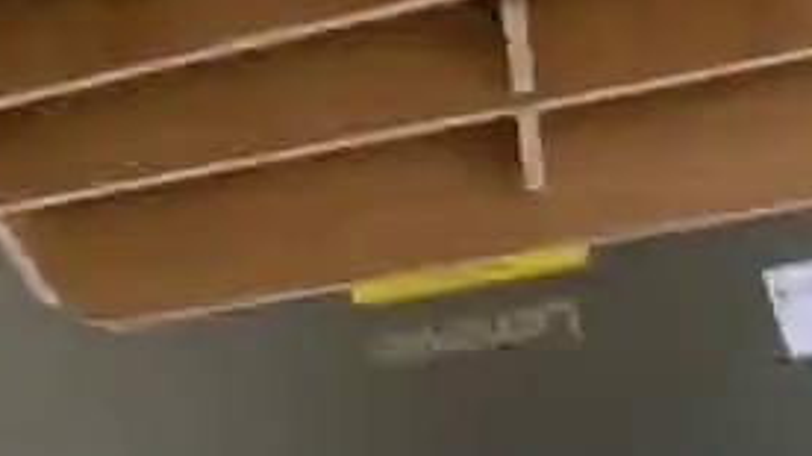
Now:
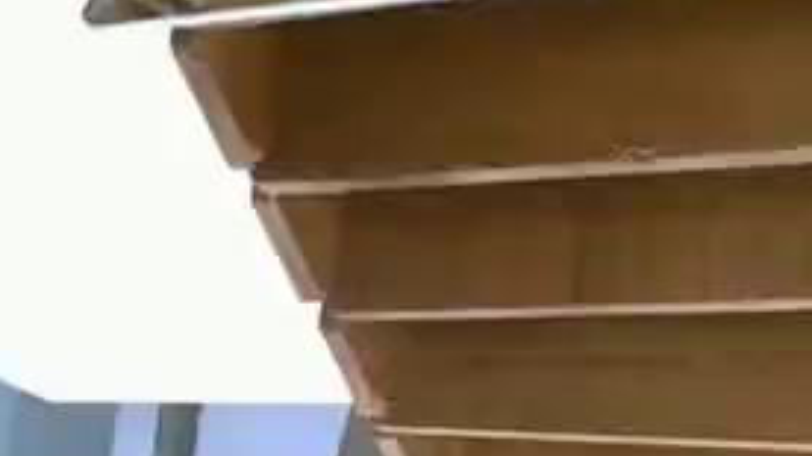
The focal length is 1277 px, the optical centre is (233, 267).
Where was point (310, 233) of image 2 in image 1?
out of view
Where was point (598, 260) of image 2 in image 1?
[120, 34]
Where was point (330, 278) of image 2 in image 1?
out of view
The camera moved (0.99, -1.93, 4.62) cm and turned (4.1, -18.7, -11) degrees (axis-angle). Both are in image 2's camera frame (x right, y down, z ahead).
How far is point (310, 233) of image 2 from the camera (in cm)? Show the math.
Same point in image 1: out of view, so can't triangulate
Depth ≈ 17.4 cm
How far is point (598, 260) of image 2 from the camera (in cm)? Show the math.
Same point in image 1: (120, 34)
Lens distortion: small
Without the rotation = (120, 34) rotated by (-4.1, 18.7, 11) degrees = (579, 145)
Disparity in y = 145 - 260 = -115 px
Pixels from centre = 145 - 267 = -122 px
Depth = (focal length · move down - pixels from centre · move ahead) / disparity = (1277 · (-1.93) - (-122) · 4.62) / (-115) = (-2464.61 - (-563.64)) / (-115) = -1900.97 / (-115) = 16.5 cm
